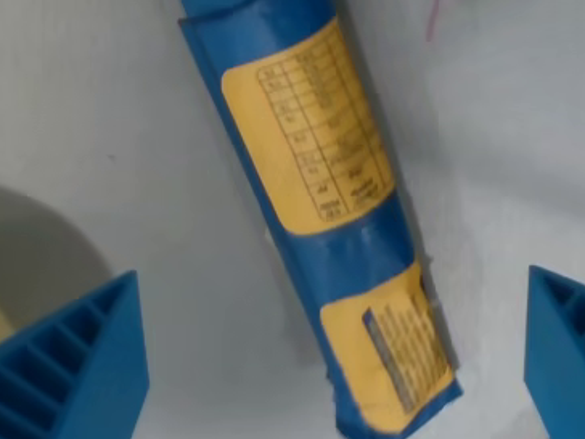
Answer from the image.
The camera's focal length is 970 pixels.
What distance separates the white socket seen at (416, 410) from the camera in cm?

There isn't a white socket in this view.

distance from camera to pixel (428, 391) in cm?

28.5 cm

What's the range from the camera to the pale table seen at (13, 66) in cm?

27.5 cm

